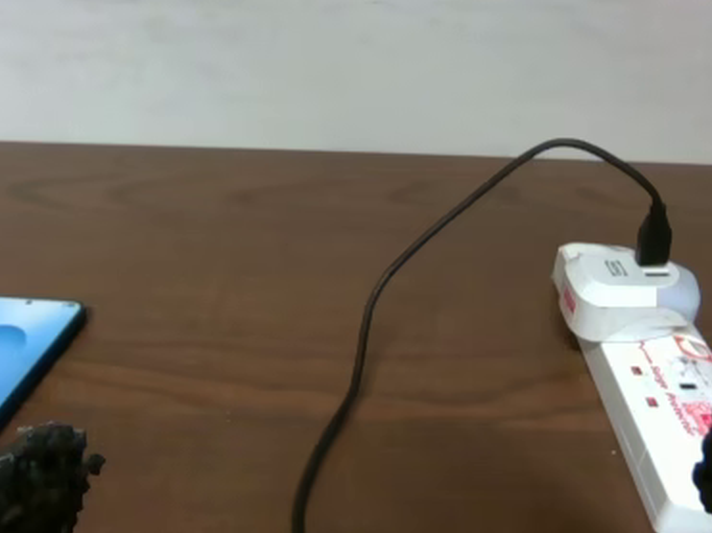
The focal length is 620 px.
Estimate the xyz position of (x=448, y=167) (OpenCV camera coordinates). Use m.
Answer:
(0.088, -0.094, 0.589)

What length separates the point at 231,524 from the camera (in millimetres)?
272

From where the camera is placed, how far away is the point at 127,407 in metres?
0.33

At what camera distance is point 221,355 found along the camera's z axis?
364mm

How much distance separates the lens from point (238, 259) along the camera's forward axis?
1.475 feet

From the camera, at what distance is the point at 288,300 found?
409 mm

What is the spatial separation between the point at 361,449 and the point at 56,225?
12.78 inches

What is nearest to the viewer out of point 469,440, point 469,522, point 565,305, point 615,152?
point 469,522

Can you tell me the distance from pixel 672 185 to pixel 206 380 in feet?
1.48

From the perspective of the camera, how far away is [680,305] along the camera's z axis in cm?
34.4

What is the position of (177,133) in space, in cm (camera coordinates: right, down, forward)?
(-17.7, -13.3, 61.9)

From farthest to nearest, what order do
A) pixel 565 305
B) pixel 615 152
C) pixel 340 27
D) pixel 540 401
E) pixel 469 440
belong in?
1. pixel 615 152
2. pixel 340 27
3. pixel 565 305
4. pixel 540 401
5. pixel 469 440

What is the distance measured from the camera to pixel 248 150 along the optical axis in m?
0.62

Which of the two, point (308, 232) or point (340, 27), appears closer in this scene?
point (308, 232)

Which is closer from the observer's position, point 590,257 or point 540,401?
point 540,401

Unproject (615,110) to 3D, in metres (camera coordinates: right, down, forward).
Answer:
(0.245, -0.148, 0.577)

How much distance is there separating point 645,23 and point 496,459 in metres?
0.43

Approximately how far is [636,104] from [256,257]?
38.6 cm

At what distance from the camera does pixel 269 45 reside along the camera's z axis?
566mm

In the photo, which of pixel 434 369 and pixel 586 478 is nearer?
pixel 586 478

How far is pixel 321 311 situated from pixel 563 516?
18.8 centimetres

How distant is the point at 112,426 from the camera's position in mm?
319

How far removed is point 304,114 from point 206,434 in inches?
14.45
